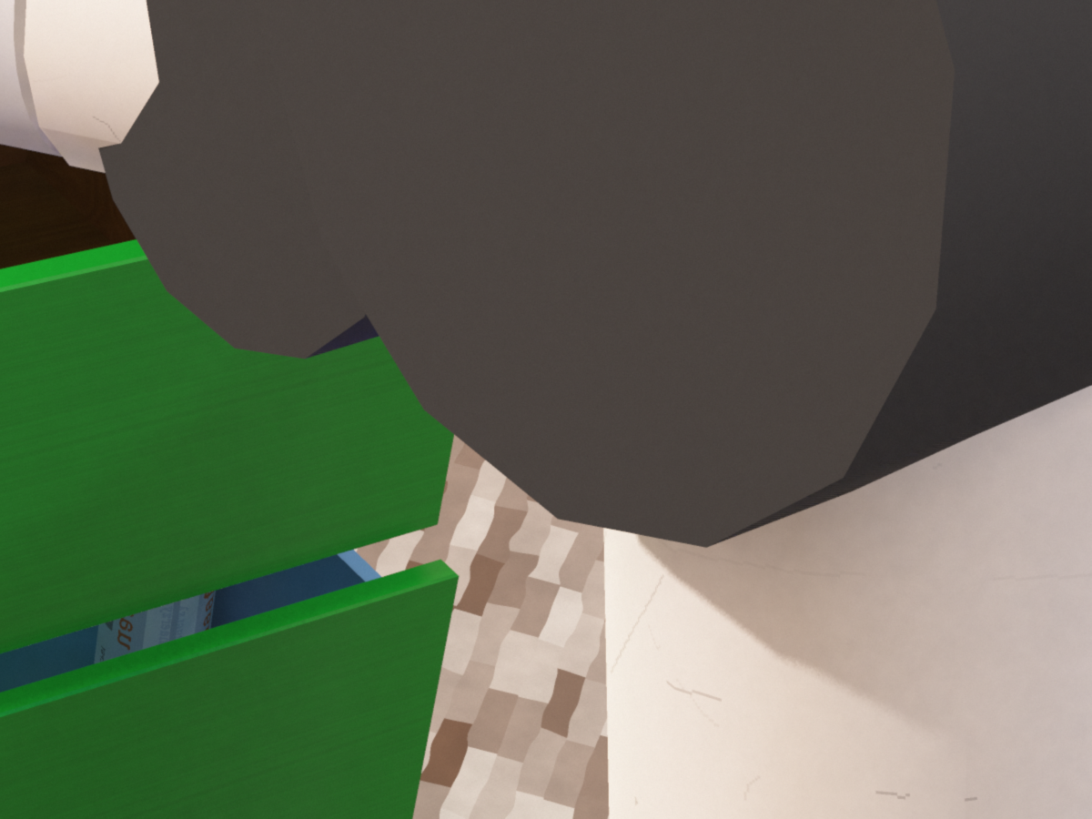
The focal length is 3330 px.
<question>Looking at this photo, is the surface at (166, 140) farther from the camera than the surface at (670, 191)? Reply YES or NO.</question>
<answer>YES</answer>
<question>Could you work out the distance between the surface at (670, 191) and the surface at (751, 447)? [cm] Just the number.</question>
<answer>2.5</answer>
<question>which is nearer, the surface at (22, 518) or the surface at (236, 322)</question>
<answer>surface at (236, 322)</answer>
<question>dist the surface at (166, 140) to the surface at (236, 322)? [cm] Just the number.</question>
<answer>3.6</answer>
